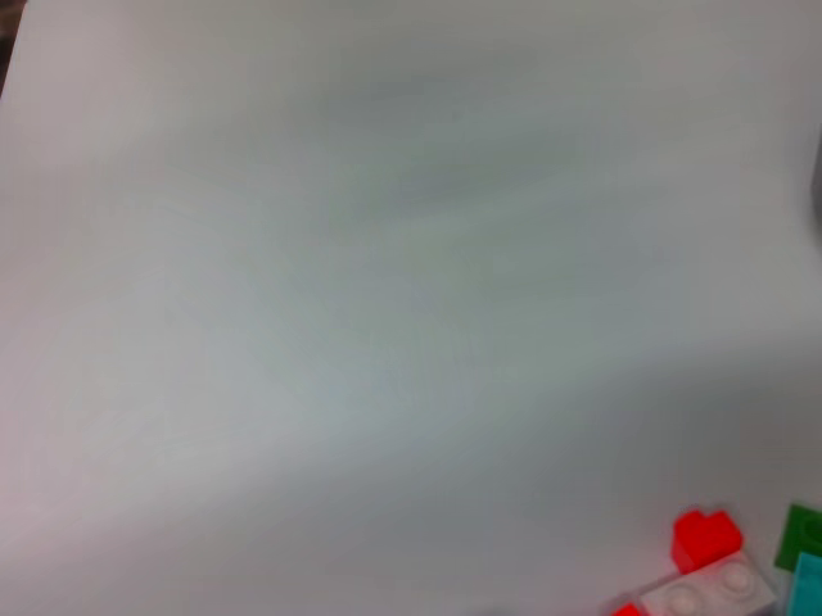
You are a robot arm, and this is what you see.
For this image, determine the depth of the red block @ (705, 537).
A. 30.1 cm
B. 10.8 cm
C. 15.2 cm
D. 21.4 cm
D
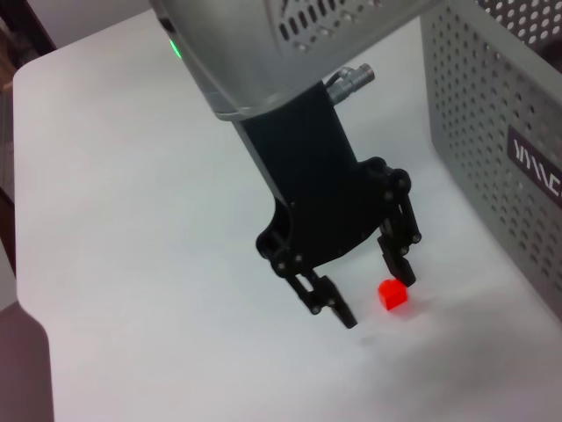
For this image, determine the depth of the small red block.
A. 33.6 cm
B. 163.0 cm
C. 56.8 cm
D. 96.2 cm
A
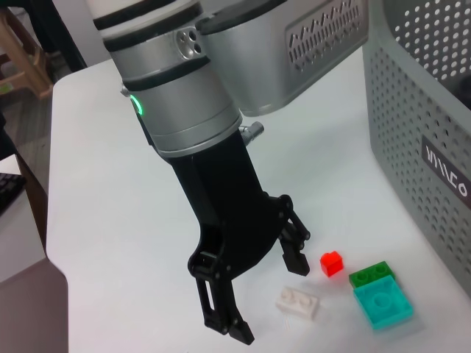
For this image, determine the depth of the white brick @ (298, 301).
A. 36.2 cm
B. 71.5 cm
A
